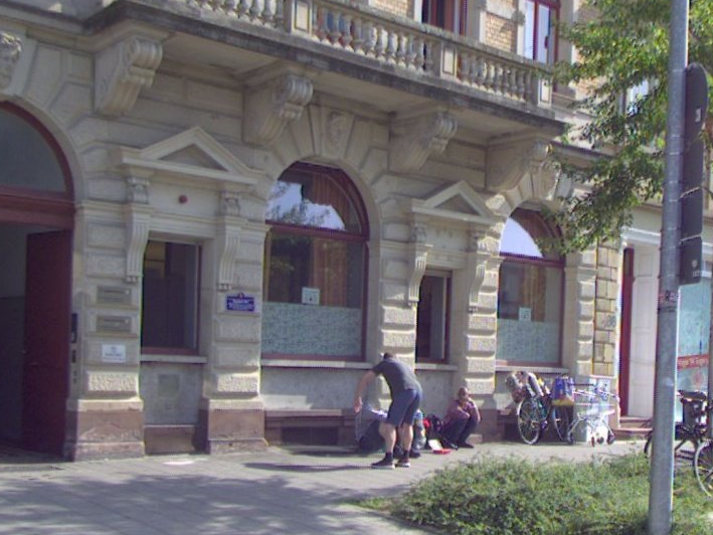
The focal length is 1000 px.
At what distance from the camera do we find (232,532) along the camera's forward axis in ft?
25.4

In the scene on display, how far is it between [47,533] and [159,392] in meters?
5.14

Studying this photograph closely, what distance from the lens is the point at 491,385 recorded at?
1583 cm

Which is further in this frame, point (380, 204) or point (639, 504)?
point (380, 204)

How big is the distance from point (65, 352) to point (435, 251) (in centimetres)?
582

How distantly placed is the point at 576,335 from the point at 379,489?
8.11m

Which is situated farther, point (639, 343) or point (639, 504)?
point (639, 343)

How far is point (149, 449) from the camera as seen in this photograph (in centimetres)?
1213

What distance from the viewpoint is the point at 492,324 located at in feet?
52.2

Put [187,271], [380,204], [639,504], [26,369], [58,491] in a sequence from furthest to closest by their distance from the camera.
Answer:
[380,204] → [187,271] → [26,369] → [58,491] → [639,504]

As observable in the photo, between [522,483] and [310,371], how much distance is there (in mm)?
5913

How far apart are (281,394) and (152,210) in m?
3.08

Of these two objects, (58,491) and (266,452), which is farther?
(266,452)

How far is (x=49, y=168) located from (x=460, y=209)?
235 inches

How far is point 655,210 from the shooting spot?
18857mm

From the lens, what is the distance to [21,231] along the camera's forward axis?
45.5 ft

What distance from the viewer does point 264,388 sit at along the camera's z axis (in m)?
13.5

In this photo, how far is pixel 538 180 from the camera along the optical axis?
658 inches

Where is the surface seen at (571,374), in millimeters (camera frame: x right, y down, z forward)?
(3643, 1749, 16729)

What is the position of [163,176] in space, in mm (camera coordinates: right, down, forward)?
(-2354, -1050, 12454)

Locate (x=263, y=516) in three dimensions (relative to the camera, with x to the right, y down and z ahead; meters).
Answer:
(-0.80, 2.06, 8.45)

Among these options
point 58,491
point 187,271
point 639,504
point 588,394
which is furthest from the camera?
point 588,394

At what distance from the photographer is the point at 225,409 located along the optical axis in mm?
12819
